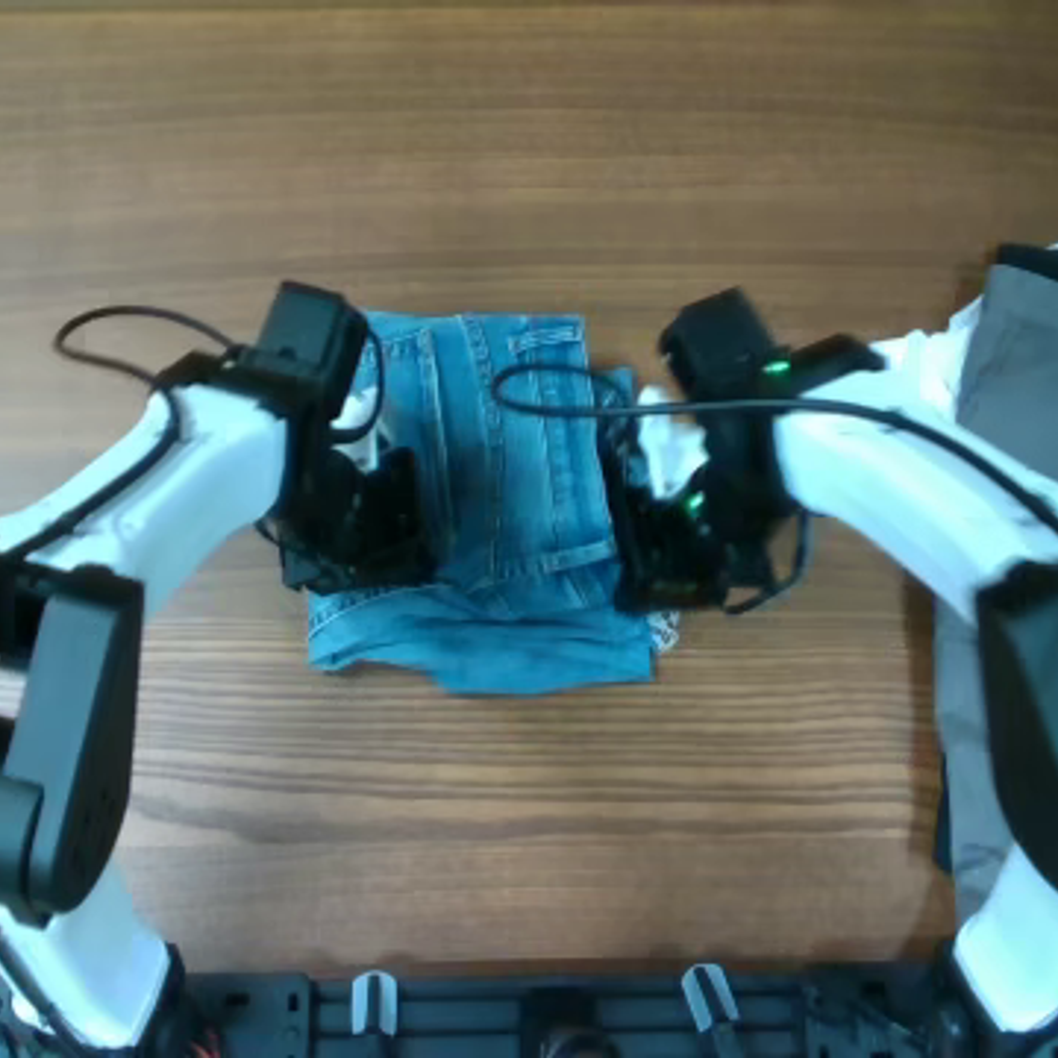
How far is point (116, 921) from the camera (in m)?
0.615
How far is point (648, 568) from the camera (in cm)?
78.5
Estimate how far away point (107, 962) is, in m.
0.617
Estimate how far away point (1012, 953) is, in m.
0.630
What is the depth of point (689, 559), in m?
0.794
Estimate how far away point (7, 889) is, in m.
0.480
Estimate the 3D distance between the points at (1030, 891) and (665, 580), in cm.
27.7
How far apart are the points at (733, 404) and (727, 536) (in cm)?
11.5
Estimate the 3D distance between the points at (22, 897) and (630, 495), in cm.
43.7
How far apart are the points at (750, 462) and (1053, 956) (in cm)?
26.5
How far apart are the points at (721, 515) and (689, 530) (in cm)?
2.7
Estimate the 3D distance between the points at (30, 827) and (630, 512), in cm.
42.6
